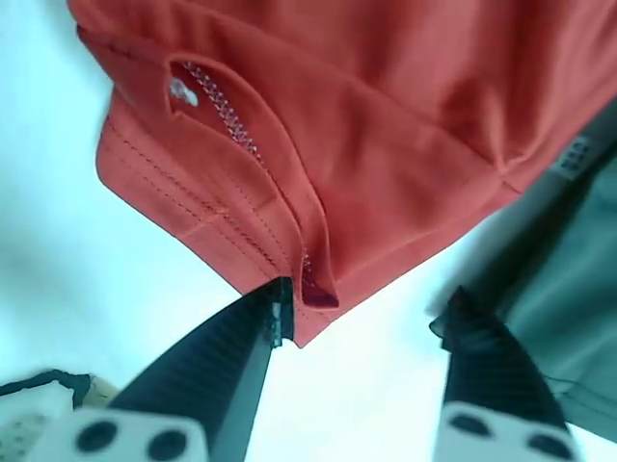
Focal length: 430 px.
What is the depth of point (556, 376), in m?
0.157
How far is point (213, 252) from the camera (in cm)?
16.5
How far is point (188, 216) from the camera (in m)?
0.158
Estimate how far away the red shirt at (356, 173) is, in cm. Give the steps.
True size ≈ 15.2 cm
Endpoints: (98, 173), (541, 173)
Size in the image = 541 - 98 = 443 px
Distance from the camera = focal length · true size / size in the image = 430 · 15.2 / 443 = 14.8 cm
